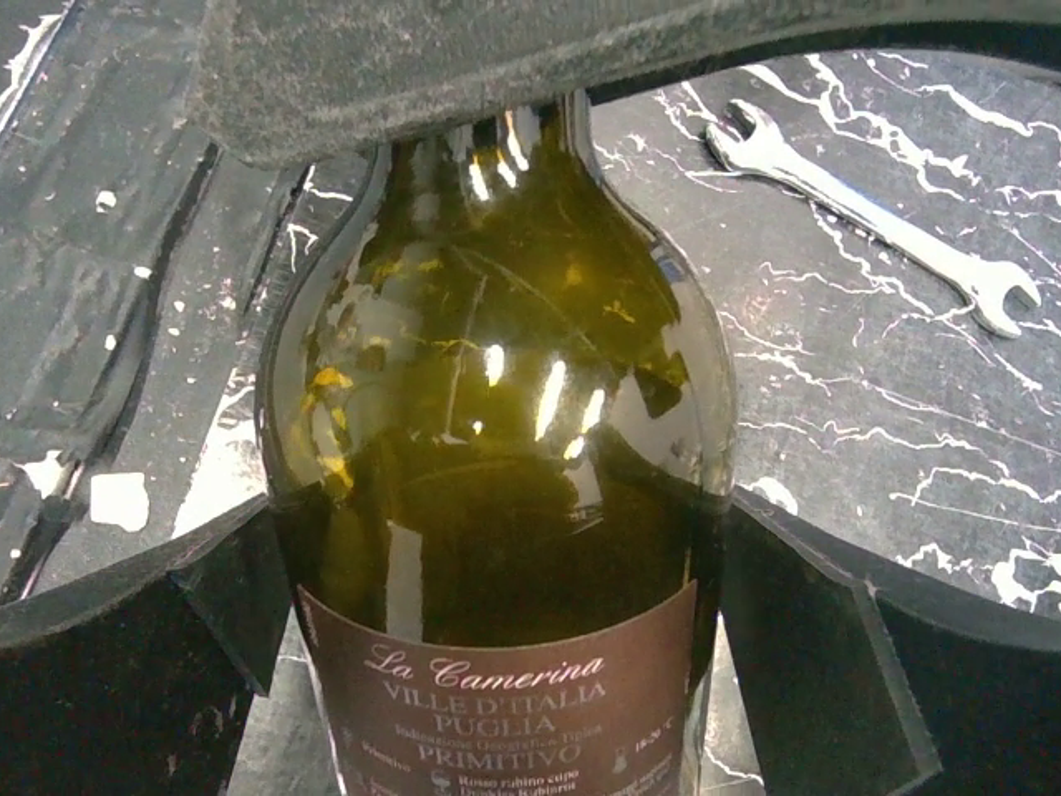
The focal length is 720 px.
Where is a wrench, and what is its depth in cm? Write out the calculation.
Pixel: (871, 206)
Edge pixels: (742, 135), (1004, 298)
Size in pixels = √((1004 - 742)² + (298 - 135)²) = 309 px
Actual size ≈ 14.1 cm
Depth = focal length · actual size / size in pixels = 720 · 14.1 / 309 = 32.9 cm
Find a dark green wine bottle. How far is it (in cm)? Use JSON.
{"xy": [498, 431], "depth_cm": 8.8}
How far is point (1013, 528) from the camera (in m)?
0.301
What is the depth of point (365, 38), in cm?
7.5
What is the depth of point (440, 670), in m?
0.094
